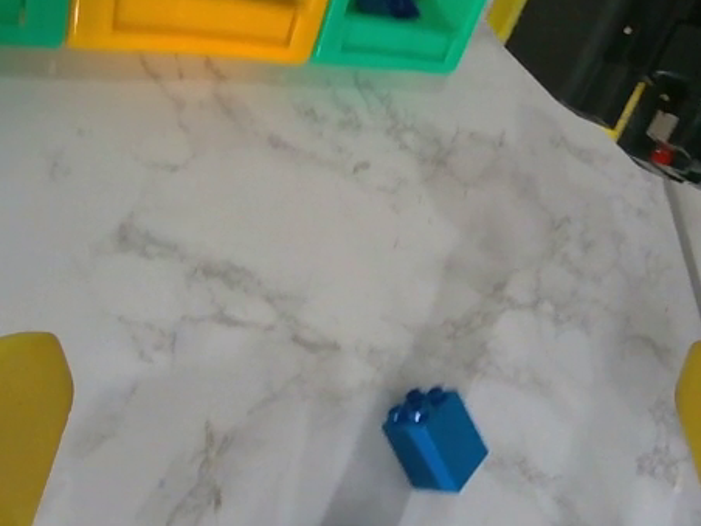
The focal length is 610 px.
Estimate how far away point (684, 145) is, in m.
0.197
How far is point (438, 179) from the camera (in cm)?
40.4
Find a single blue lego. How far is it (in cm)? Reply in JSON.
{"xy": [435, 438], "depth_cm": 29.4}
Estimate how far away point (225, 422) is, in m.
0.263
